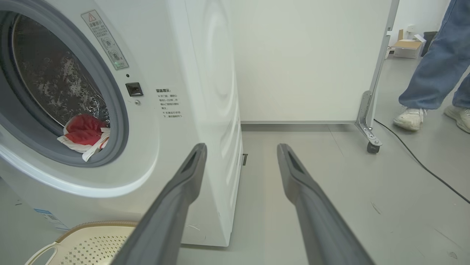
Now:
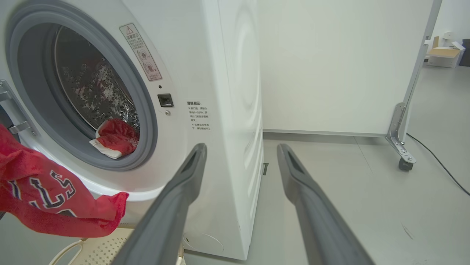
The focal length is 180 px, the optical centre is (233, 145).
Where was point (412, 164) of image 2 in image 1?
[378, 147]
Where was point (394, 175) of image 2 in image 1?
[363, 159]
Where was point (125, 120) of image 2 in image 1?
[96, 116]
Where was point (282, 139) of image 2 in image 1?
[259, 130]
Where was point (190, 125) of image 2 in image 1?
[161, 114]
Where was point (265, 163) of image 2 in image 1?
[244, 154]
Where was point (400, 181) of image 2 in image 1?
[369, 164]
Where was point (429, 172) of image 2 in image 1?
[393, 153]
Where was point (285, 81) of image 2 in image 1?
[259, 73]
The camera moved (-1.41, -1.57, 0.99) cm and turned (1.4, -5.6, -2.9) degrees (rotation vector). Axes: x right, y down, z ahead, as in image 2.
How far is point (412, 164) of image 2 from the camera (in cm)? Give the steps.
Match in image 1: (378, 147)
Lens distortion: too large to triangulate
Depth ≈ 68.1 cm
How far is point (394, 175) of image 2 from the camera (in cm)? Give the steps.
Match in image 1: (363, 159)
Lens distortion: too large to triangulate
Depth ≈ 70.7 cm
